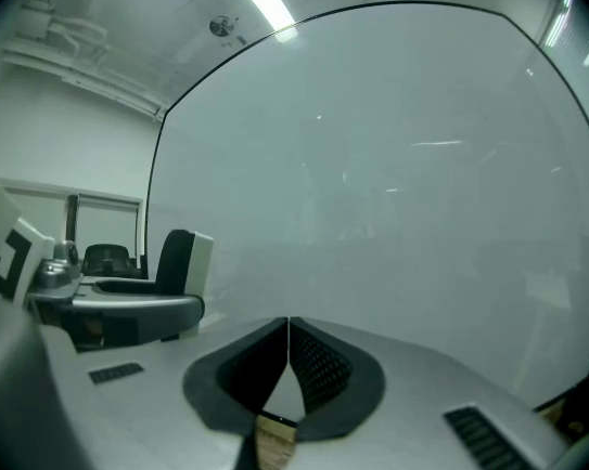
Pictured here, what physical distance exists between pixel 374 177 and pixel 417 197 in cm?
5.1

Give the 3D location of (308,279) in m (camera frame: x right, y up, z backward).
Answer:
(0.017, -0.054, -0.193)

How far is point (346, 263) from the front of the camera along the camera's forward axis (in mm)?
177

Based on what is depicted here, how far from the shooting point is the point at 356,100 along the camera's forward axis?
0.18 m

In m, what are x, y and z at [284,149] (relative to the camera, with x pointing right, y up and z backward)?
(-0.013, 0.120, -0.216)

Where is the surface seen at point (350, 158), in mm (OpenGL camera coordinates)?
(67, 90, -180)

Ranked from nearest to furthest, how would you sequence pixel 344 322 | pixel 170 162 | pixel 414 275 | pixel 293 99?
pixel 414 275 → pixel 344 322 → pixel 293 99 → pixel 170 162

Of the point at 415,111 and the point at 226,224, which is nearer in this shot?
the point at 415,111

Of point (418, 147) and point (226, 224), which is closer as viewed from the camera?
point (418, 147)

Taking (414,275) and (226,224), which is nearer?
(414,275)

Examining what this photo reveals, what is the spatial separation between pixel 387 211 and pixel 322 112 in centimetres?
16.0

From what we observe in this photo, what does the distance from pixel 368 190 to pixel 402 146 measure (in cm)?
6.7

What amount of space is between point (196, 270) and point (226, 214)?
0.479 feet

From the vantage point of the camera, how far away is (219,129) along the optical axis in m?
0.28

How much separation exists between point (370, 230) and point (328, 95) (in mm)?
199

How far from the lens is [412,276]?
0.15 m

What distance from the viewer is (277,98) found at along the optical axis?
0.23m

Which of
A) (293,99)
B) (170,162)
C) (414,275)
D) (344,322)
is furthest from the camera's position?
(170,162)

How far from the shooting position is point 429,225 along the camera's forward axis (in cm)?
14.5

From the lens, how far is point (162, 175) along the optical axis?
378 mm

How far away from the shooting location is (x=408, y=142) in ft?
0.50

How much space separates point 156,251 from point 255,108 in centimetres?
43.0

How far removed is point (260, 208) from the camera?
226 millimetres
